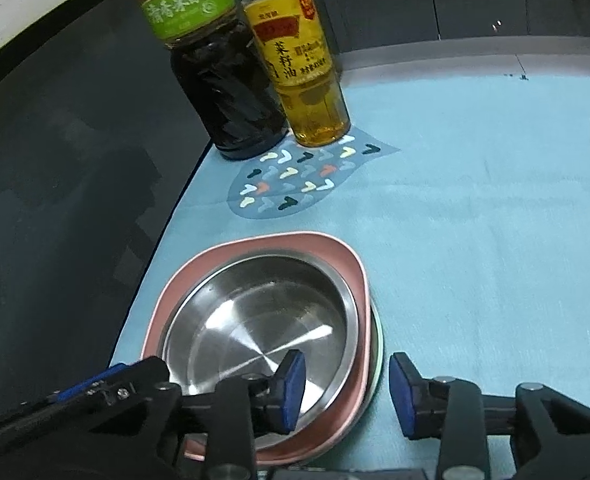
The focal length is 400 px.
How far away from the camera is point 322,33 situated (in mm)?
296

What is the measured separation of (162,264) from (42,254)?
13.8 centimetres

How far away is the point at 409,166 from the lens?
0.302 metres

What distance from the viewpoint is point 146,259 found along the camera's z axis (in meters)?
0.483

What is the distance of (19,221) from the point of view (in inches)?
12.45

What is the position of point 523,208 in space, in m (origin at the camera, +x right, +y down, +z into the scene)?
(0.154, -0.023, 0.241)

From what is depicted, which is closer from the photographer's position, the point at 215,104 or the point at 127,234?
the point at 215,104

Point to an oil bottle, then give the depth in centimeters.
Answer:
(297, 41), 28.3 centimeters

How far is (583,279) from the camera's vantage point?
0.193m

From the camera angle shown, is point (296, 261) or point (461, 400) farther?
point (296, 261)

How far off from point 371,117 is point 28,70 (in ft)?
1.152

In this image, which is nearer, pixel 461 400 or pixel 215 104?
pixel 461 400

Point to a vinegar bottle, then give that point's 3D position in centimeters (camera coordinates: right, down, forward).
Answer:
(203, 41), at (-8.0, -16.4, 29.9)

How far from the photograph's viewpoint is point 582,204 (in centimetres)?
22.5

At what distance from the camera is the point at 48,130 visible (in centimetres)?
34.6

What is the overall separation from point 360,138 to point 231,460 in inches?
12.64

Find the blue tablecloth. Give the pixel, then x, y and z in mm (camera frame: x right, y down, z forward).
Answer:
[531,256], at (145, 9, 216)

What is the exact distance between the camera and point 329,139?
353 millimetres

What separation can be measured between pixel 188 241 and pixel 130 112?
0.781 ft

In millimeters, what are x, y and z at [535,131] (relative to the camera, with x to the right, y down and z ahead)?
(197, -95, 283)
